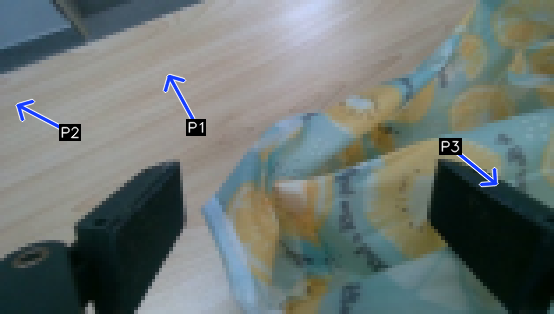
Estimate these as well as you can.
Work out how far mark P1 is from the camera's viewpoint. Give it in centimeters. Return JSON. {"answer_cm": 28.1}
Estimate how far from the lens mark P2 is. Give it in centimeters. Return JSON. {"answer_cm": 26.9}
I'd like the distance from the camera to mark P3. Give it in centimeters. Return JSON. {"answer_cm": 7.6}
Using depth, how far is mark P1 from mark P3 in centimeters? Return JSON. {"answer_cm": 27.8}
